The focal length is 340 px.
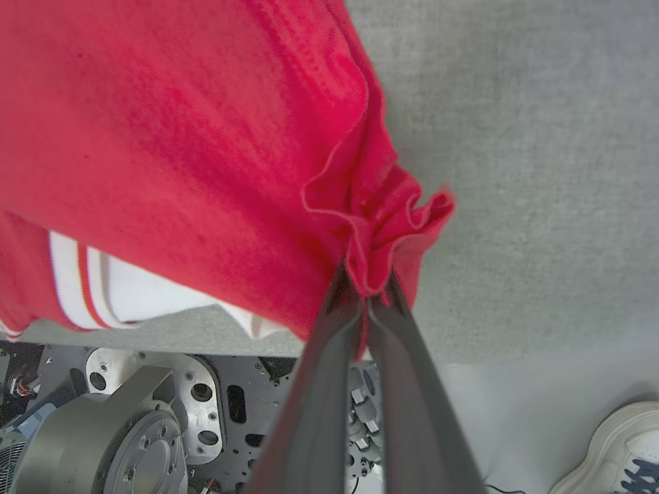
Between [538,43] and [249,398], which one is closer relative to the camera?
[538,43]

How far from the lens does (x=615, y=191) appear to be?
10.7 centimetres

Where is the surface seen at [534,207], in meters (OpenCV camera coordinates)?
(0.075, -0.015, 0.116)

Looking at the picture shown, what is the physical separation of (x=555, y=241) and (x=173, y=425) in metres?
0.451

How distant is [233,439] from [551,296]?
0.467 m

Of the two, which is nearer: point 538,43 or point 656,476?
point 538,43

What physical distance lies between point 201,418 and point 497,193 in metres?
0.473

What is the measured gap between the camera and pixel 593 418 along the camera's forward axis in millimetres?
548

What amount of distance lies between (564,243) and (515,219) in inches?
0.85

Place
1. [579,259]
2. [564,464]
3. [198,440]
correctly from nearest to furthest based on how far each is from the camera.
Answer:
[579,259] < [198,440] < [564,464]

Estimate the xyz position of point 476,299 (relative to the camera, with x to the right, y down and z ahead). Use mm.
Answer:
(61, 22, 135)

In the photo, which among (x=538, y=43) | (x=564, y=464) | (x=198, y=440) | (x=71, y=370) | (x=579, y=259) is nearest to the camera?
(x=538, y=43)

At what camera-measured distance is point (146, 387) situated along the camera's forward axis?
39.9 centimetres

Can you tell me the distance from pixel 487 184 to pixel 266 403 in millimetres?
421

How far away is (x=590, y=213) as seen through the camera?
0.112m

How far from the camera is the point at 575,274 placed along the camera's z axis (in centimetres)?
12.3

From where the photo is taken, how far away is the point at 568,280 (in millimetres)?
125

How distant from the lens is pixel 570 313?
0.431ft

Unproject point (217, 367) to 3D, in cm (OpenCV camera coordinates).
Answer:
(-14.3, 15.5, 44.3)

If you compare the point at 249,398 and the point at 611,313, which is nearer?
the point at 611,313

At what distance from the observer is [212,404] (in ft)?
1.458

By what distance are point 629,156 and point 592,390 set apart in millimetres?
627

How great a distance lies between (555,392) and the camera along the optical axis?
1.792ft
